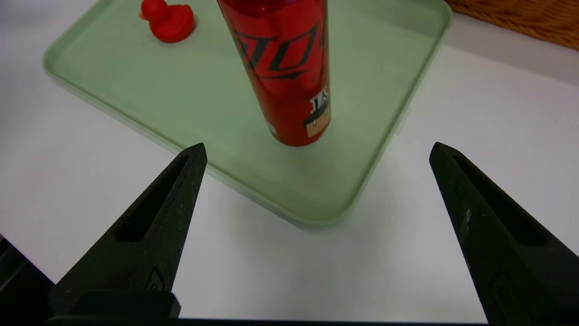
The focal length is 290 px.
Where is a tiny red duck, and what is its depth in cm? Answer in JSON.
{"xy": [172, 18], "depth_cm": 31.0}
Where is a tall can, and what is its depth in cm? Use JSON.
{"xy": [278, 27], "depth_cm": 13.9}
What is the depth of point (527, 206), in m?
0.22
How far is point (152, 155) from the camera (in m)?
0.27
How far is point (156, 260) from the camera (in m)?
0.07
